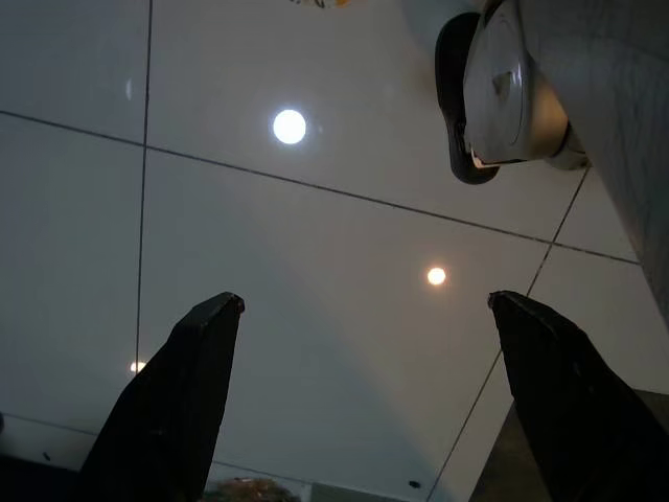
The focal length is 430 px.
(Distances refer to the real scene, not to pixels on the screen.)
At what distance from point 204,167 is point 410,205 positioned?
303 mm

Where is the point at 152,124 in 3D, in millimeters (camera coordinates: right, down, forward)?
(-262, -175, 594)

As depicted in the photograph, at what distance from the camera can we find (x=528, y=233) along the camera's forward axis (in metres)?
0.628

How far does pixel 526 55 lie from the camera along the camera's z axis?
0.610 ft

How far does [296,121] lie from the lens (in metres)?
0.580

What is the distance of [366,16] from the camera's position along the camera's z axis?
0.516m

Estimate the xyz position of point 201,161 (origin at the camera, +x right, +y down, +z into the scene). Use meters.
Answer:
(-0.199, -0.127, 0.613)

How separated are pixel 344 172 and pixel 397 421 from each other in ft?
1.631

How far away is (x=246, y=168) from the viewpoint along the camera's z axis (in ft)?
2.016

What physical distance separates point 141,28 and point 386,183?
0.378m

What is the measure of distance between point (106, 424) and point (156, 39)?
60.0 cm

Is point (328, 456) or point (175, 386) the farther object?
point (328, 456)

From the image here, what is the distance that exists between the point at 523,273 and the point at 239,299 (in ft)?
2.048

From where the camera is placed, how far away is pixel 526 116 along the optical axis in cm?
19.6

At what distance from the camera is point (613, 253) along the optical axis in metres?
0.629

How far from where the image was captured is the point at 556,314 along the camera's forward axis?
90 mm

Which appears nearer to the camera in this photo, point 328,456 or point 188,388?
point 188,388

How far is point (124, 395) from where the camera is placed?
71mm

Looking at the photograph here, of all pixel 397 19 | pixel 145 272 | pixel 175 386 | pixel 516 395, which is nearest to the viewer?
pixel 175 386

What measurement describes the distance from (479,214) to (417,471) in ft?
1.827

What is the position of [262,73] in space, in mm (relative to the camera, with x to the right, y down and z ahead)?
(-101, -230, 557)

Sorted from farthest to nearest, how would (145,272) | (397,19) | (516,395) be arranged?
(145,272) > (397,19) > (516,395)

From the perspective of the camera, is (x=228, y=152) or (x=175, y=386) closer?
(x=175, y=386)
